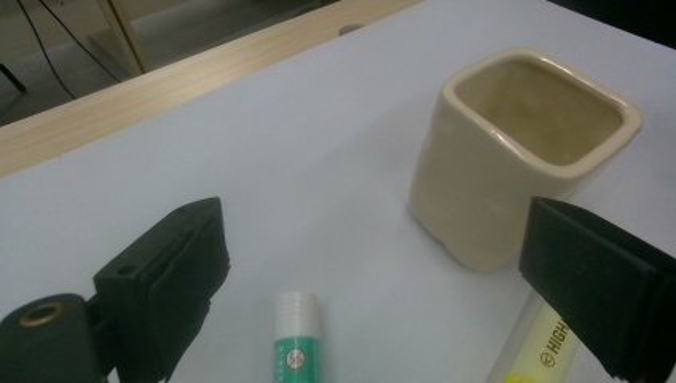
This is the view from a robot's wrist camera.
further back: the spot at pixel [324, 125] or the spot at pixel [260, 305] ... The spot at pixel [324, 125].
depth to the spot at pixel [554, 313] ... 20.4 cm.
the spot at pixel [593, 289] compared to the spot at pixel [21, 224], nearer ... The spot at pixel [593, 289].
the spot at pixel [345, 31] camera depth ... 45.7 cm.
depth of the spot at pixel [225, 206] ... 25.9 cm.
